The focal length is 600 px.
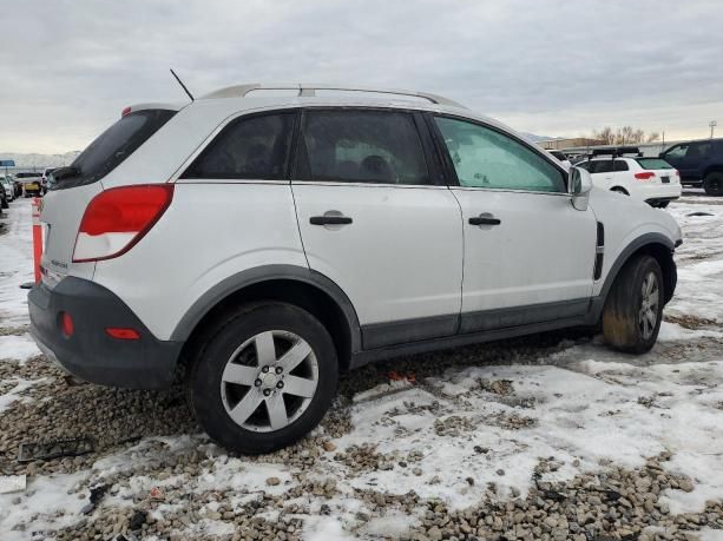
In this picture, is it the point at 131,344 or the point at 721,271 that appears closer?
the point at 131,344

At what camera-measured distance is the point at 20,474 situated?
2825mm

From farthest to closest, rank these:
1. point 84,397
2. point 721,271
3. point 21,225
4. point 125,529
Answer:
point 21,225 → point 721,271 → point 84,397 → point 125,529

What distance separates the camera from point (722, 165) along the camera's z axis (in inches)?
803

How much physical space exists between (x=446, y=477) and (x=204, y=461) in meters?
1.16

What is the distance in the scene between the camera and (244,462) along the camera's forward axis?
2.93m

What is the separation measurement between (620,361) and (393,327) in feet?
6.52

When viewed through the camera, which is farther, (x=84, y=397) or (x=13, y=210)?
(x=13, y=210)

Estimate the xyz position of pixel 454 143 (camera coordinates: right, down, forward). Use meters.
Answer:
(0.56, -0.77, 3.64)

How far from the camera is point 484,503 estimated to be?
256 cm

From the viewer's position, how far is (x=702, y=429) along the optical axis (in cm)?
317

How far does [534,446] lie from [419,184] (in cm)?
152

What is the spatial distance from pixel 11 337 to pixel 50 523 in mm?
3129

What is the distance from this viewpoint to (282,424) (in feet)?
9.78

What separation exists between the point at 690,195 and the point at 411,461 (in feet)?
77.6

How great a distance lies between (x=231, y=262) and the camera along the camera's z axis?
278 cm

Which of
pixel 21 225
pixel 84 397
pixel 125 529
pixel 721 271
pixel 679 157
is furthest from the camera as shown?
pixel 679 157

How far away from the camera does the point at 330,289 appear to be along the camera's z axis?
3043 mm

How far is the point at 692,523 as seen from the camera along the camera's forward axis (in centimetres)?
240

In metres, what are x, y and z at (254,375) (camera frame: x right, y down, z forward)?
(-0.51, 0.50, 2.88)

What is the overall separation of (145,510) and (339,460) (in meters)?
0.91

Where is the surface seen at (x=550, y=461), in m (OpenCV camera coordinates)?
(0.89, 0.91, 2.87)

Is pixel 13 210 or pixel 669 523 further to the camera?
pixel 13 210
